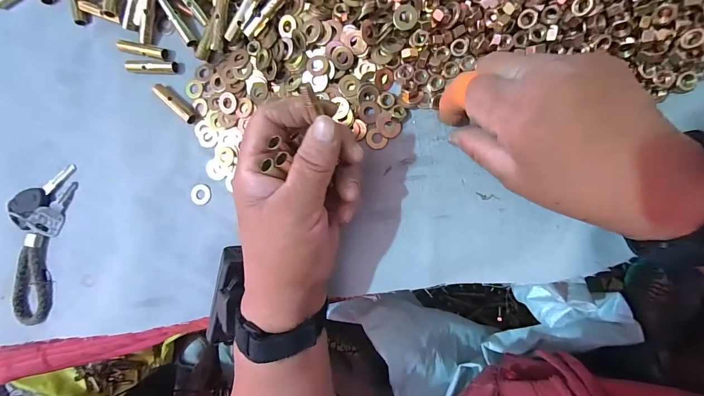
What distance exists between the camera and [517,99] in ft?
0.564

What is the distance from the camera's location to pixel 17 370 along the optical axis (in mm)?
314

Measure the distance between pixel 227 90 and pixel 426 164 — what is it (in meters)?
0.169

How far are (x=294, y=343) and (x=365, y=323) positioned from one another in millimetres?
129

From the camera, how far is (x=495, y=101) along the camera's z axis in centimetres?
17.9

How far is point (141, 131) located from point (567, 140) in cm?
31.8

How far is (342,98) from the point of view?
255 mm

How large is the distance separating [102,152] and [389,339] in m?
0.318

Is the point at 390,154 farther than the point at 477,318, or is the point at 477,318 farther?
the point at 477,318

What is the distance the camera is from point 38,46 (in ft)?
1.021

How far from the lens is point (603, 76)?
0.168 metres

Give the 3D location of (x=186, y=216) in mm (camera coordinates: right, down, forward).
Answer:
(-137, 15, 274)

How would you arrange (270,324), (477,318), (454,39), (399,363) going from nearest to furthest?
1. (270,324)
2. (454,39)
3. (399,363)
4. (477,318)

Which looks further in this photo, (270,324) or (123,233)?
(123,233)

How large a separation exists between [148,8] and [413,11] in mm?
215

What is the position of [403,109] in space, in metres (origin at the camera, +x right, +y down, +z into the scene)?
(0.038, -0.067, 0.251)

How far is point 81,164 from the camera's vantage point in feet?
0.989

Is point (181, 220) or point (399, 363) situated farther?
point (399, 363)

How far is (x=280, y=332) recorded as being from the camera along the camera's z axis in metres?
0.208

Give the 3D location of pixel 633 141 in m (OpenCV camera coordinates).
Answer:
(0.135, -0.027, 0.160)

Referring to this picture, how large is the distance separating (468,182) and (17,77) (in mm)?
414

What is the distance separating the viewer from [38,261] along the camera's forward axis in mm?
292

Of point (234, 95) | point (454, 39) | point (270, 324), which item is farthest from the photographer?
point (234, 95)
